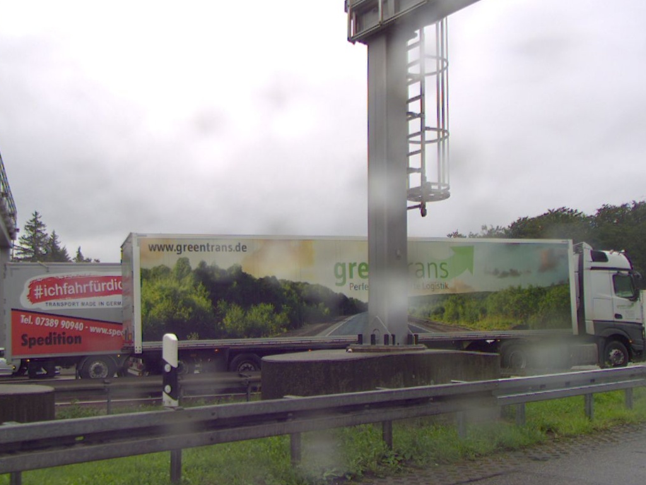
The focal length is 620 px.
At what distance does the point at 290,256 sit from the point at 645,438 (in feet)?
33.4

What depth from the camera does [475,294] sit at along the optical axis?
19127 millimetres

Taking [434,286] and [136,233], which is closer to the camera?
[136,233]

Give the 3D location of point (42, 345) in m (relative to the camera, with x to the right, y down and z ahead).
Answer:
(-8.60, 3.03, 17.90)

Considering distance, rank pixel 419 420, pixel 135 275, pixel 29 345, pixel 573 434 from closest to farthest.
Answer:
pixel 573 434, pixel 419 420, pixel 135 275, pixel 29 345

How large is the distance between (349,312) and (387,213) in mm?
8030

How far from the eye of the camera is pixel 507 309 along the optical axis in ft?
64.1

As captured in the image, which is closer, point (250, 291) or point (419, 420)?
point (419, 420)

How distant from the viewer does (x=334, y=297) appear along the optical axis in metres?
17.2

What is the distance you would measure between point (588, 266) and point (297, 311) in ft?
32.6

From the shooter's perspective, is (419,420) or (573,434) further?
(419,420)

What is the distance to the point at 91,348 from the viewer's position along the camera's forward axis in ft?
60.9

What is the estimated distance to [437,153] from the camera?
1073 centimetres

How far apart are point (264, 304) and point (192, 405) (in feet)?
17.5

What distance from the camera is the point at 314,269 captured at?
17.1 m

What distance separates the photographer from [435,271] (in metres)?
18.7

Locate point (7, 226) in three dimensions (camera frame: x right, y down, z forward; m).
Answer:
(-14.29, -0.79, 26.53)

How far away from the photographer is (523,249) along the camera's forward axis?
20082 mm

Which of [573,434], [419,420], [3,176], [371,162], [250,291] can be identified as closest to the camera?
[573,434]

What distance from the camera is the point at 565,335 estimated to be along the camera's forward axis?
20759 millimetres

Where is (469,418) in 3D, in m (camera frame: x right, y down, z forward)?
(1.96, 2.32, 8.76)

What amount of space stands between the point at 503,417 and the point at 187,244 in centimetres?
939

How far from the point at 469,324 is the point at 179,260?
8714 mm
